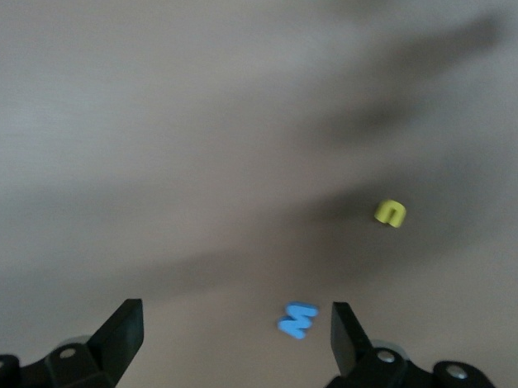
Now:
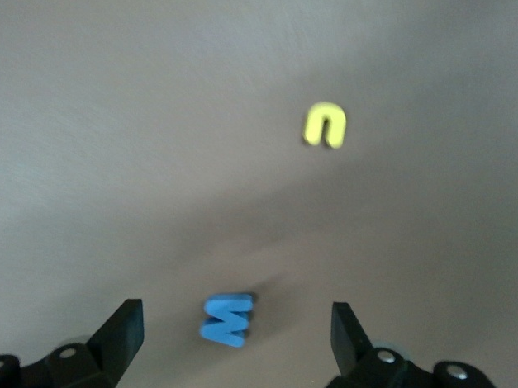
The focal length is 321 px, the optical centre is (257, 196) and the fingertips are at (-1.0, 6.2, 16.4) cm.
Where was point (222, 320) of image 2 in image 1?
[294, 319]
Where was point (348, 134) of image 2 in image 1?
[402, 220]
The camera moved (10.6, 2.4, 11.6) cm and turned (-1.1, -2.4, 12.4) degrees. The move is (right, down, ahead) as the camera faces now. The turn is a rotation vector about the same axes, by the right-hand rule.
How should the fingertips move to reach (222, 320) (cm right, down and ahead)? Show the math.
In image 1: (294, 319)
Lens distortion: small
With the camera's turn undone = (294, 319) rotated by (1.1, 2.4, -12.4) degrees = (332, 301)
Parallax in x = 332 - 222 = 110 px
Pixels from centre = 332 - 257 = 75 px
Depth = (focal length · move right - pixels from centre · move ahead) / parallax = (321 · 10.6 - 75 · 11.6) / 110 = (3402.6 - 870) / 110 = 2532.6 / 110 = 23.0 cm
Right of the camera = (x - centre x) · depth / focal length = (222 - 257) · 23.0 / 321 = -2.5 cm
Down from the camera = (y - centre y) · depth / focal length = (320 - 196) · 23.0 / 321 = 8.9 cm
From the fingertips = (right, down, depth) - fingertips = (-2.5, 8.9, 23.0) - (-1.0, 6.2, 16.4) = (-1.5, 2.7, 6.6) cm
Between the fingers? no
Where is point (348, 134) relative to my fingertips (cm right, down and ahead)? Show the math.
In image 1: (402, 220)
Lens distortion: small
With the camera's turn undone = (402, 220) rotated by (1.1, 2.4, -12.4) degrees = (420, 181)
Parallax in x = 420 - 348 = 72 px
Pixels from centre = 420 - 257 = 163 px
Depth = (focal length · move right - pixels from centre · move ahead) / parallax = (321 · 10.6 - 163 · 11.6) / 72 = (3402.6 - 1890.8) / 72 = 1511.8 / 72 = 21.0 cm
Right of the camera = (x - centre x) · depth / focal length = (348 - 257) · 21.0 / 321 = 6.0 cm
Down from the camera = (y - centre y) · depth / focal length = (134 - 196) · 21.0 / 321 = -4.1 cm
From the fingertips = (right, down, depth) - fingertips = (6.0, -4.1, 21.0) - (-1.0, 6.2, 16.4) = (7.0, -10.3, 4.6) cm
Between the fingers? no
